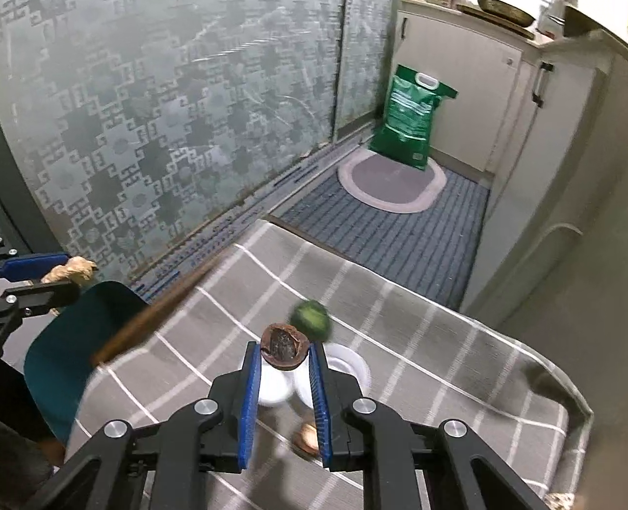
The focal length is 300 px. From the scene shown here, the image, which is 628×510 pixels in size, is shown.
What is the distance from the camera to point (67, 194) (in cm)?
34.3

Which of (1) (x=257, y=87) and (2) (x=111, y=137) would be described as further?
(1) (x=257, y=87)

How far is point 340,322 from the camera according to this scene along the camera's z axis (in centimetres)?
18.9

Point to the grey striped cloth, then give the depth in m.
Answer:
(408,333), 0.178 m

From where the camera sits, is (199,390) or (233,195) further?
(233,195)

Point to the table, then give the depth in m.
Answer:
[167,365], 0.150 m

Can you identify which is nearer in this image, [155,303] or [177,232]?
[155,303]

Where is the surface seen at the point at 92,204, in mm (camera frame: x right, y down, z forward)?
(-360, -90, 393)

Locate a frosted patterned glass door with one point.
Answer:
(138, 87)

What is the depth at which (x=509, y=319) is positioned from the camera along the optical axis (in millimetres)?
489

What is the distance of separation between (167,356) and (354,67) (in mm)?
1155

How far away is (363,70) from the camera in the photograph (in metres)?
1.044

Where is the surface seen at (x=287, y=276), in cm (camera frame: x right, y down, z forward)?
(-1.8, 1.5, 20.3)

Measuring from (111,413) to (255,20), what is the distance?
677 millimetres

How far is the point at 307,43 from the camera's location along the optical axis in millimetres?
647

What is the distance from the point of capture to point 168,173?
513 millimetres

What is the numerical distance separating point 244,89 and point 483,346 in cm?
63.2

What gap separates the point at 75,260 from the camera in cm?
14.9

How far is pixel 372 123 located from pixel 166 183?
1.064 meters

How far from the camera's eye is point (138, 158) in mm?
437
